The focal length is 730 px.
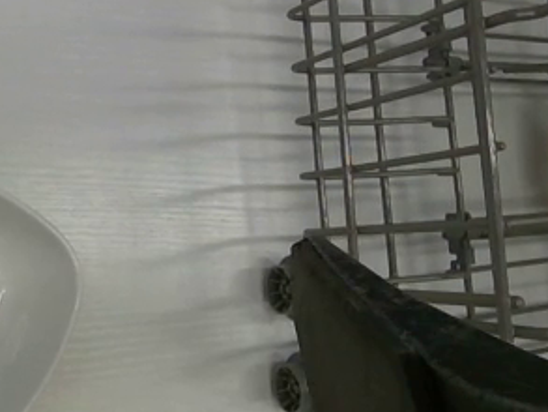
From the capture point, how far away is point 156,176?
0.382 metres

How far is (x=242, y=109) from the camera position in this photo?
41.5 cm

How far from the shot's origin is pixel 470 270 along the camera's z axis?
466mm

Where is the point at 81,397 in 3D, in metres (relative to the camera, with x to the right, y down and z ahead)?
(-0.094, 0.093, 0.350)

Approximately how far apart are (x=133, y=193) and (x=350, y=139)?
141mm

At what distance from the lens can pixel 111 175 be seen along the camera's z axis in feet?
1.205

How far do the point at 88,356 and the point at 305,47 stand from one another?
21.2 cm

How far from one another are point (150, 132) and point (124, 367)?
0.122 m

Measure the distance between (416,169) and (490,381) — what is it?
38.0 cm

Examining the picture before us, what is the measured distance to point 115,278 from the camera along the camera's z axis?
14.34 inches

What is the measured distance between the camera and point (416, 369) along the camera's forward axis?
8.6 cm

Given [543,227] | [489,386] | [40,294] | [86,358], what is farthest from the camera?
[543,227]

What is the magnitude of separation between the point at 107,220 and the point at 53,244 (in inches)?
2.34

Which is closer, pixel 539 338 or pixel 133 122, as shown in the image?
pixel 133 122

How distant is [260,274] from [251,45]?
0.427 feet

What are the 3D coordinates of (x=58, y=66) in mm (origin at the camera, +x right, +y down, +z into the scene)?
(-108, -70, 355)

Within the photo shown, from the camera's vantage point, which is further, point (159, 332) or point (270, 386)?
point (270, 386)

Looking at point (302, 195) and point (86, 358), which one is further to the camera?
point (302, 195)

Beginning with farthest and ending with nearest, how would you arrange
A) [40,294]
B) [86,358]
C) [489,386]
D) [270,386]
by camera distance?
[270,386], [86,358], [40,294], [489,386]

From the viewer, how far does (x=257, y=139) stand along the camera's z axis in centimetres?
41.9

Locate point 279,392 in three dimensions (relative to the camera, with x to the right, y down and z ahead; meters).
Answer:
(0.002, 0.101, 0.409)

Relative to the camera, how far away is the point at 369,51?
441 millimetres

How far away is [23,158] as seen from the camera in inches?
13.47
